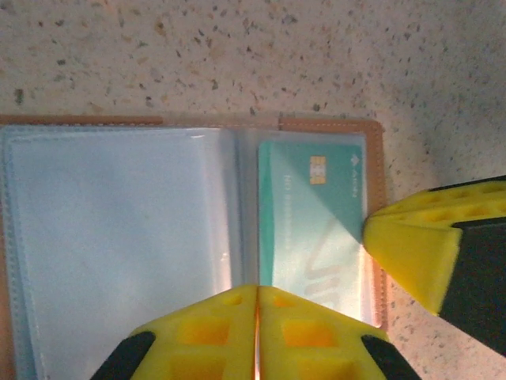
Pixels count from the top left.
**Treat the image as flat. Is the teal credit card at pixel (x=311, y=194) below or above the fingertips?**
Above.

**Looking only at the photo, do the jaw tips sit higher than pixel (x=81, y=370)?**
Yes.

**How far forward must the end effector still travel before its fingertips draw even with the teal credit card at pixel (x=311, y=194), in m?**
0.036 metres.

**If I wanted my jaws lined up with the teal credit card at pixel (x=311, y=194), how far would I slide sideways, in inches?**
0.8 inches right.

